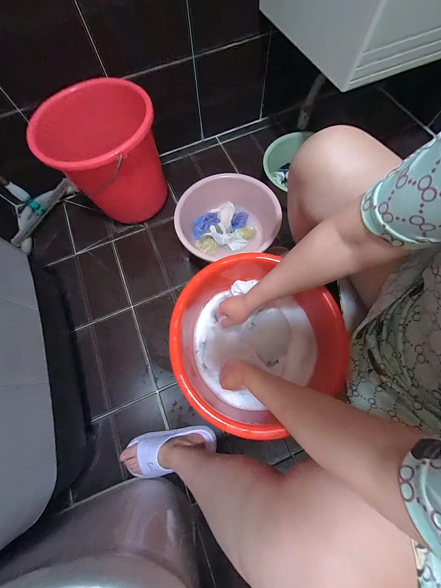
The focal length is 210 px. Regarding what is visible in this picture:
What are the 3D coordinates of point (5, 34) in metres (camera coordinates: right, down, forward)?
(-0.578, -0.699, 0.571)

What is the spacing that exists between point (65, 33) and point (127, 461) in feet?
3.99

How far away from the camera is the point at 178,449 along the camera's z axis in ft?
1.72

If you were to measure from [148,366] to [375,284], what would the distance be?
66.1cm

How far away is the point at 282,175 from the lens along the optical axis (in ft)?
2.84

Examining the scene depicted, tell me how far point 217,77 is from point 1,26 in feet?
2.66

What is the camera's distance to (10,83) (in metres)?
0.66

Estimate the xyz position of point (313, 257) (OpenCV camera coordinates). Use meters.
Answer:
(0.149, -0.059, 0.341)

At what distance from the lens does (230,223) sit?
0.81m

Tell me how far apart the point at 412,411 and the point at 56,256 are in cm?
122.3

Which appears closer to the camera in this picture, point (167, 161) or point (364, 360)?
point (364, 360)

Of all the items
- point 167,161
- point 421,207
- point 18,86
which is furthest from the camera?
point 167,161

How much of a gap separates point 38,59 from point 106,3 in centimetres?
25.8

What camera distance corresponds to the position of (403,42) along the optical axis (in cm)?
50.0

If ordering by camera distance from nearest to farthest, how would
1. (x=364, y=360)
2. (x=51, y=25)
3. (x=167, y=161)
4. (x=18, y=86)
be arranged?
(x=364, y=360) < (x=51, y=25) < (x=18, y=86) < (x=167, y=161)

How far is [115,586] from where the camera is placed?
241mm

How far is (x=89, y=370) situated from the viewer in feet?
2.31

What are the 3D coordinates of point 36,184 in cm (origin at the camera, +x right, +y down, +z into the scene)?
(-76.3, -45.5, 88.2)

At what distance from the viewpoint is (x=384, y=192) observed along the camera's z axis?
0.24 m

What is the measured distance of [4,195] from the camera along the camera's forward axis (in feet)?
2.85

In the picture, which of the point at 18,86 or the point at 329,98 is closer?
the point at 18,86

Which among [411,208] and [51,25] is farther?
[51,25]

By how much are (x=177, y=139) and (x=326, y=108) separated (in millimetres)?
688
